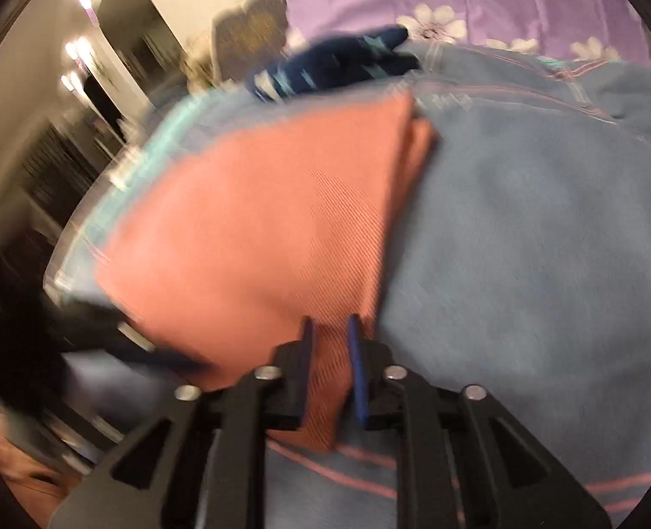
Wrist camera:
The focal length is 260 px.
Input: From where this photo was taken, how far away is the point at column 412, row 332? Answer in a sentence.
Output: The point at column 412, row 332 sits about 107mm away.
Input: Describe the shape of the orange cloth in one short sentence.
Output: It is a flat, roughly four-sided shape with rounded corners.
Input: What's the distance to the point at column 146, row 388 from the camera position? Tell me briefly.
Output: Approximately 144mm.
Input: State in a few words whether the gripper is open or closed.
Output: Slightly open
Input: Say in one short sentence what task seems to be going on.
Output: The gripper seems to be folding or handling a cloth on a bed.
